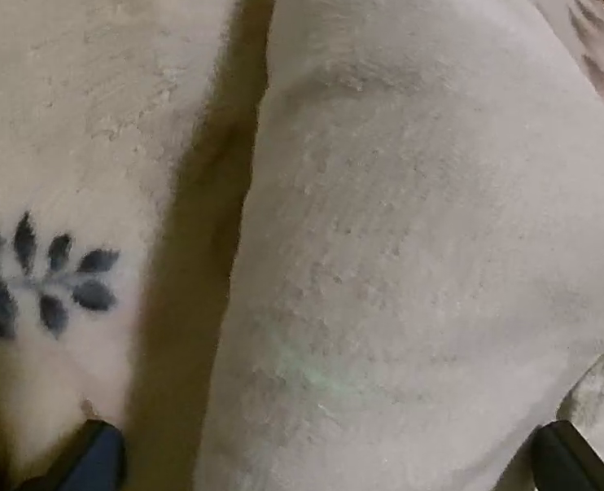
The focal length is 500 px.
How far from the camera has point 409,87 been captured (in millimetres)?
86

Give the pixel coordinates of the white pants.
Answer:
[428, 247]

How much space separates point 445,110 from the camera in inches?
3.41

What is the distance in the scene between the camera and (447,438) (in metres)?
0.084

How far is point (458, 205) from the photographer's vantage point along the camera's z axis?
0.278ft

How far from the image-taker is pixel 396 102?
86 mm

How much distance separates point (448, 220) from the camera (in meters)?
0.084
